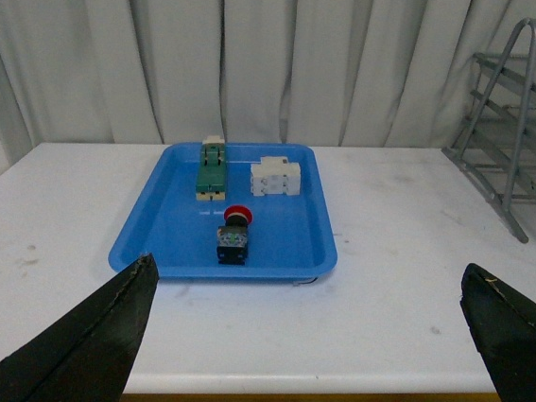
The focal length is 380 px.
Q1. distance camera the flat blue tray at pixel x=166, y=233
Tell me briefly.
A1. Roughly 0.514m.

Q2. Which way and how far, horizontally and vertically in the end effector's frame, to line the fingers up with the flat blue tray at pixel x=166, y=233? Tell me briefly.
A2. You'd move 0.148m left and 0.249m down.

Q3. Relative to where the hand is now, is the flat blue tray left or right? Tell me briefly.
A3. Left!

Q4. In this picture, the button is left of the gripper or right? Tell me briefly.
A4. Left, I think.

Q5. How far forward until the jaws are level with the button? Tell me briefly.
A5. The button: 0.292m.

